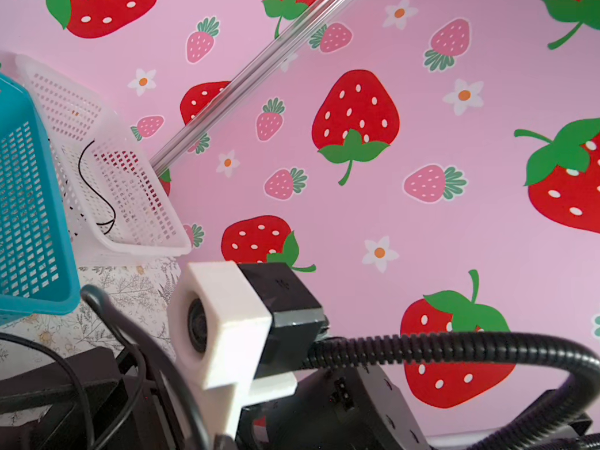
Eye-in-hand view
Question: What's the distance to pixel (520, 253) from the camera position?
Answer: 72.9 cm

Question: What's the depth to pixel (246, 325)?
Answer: 11.3 cm

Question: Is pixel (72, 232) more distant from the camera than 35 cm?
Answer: yep

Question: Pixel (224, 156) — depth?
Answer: 91.9 cm

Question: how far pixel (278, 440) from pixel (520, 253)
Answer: 64.0 cm

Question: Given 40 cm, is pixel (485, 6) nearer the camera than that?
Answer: nope

